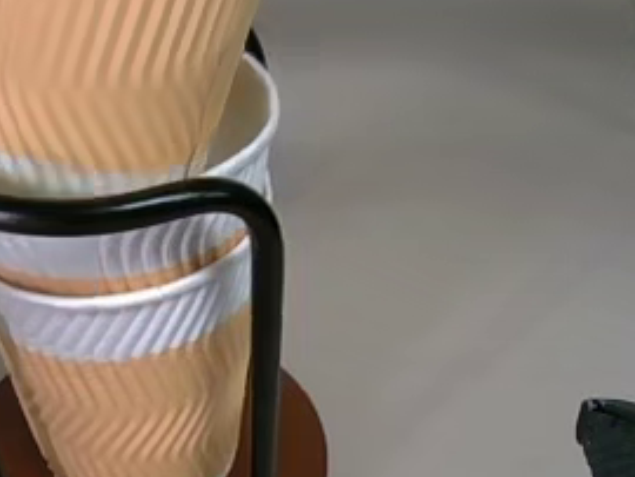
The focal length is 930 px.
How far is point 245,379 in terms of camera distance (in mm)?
220

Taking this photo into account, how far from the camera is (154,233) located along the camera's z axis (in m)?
0.166

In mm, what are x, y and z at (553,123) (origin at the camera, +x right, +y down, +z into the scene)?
(92, -45, 397)

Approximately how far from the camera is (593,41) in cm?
44.8

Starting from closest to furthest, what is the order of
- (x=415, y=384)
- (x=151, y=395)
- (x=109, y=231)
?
(x=109, y=231) → (x=151, y=395) → (x=415, y=384)

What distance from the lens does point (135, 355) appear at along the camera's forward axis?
0.186 metres

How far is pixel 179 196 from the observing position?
15.4cm

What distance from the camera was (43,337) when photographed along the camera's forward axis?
0.599 ft

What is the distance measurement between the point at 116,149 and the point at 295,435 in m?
0.124

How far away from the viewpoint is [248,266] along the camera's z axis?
18.8 cm

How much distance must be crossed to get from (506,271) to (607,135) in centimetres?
9.6

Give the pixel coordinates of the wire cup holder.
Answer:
(99, 212)

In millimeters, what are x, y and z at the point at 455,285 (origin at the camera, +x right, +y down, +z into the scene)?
(45, 16, 321)

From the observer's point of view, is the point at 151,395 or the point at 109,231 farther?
the point at 151,395

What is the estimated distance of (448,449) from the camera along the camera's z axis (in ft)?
0.884

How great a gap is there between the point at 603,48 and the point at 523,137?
0.275 feet
